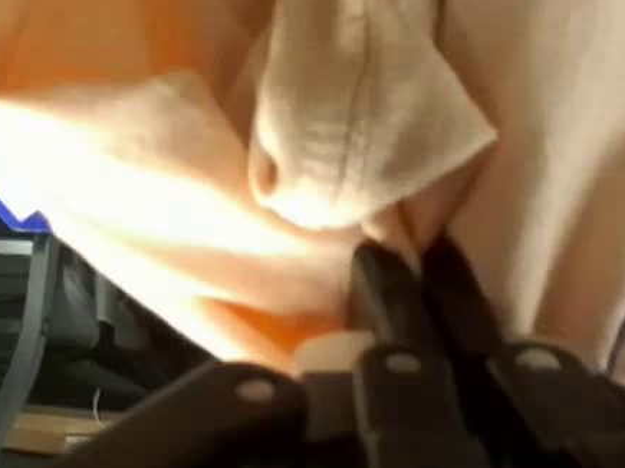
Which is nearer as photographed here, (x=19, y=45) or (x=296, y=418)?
(x=296, y=418)

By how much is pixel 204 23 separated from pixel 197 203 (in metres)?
0.030

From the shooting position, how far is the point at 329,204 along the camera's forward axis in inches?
5.87

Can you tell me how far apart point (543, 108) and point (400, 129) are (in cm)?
2.0

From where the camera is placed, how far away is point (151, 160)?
0.496 feet

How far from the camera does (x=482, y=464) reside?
104 millimetres

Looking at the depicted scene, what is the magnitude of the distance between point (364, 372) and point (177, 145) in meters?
0.046

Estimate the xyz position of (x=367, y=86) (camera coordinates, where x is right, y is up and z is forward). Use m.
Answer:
(0.007, 0.021, 0.147)

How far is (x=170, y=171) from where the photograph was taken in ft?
0.497

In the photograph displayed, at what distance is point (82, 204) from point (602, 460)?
8.6cm

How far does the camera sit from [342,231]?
0.154 metres

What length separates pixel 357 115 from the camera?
0.482ft

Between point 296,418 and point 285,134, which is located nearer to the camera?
point 296,418

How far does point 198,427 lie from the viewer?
113mm

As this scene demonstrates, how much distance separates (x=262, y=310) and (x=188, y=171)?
0.026 m

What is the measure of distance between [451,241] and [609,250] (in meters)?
0.022

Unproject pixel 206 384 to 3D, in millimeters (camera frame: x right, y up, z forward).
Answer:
(-12, -17, 121)

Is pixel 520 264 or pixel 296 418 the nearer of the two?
pixel 296 418

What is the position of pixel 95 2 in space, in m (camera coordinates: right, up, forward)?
(-0.033, 0.036, 0.157)

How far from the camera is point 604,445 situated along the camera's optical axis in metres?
0.107

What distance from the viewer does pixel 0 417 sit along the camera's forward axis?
2.054 metres
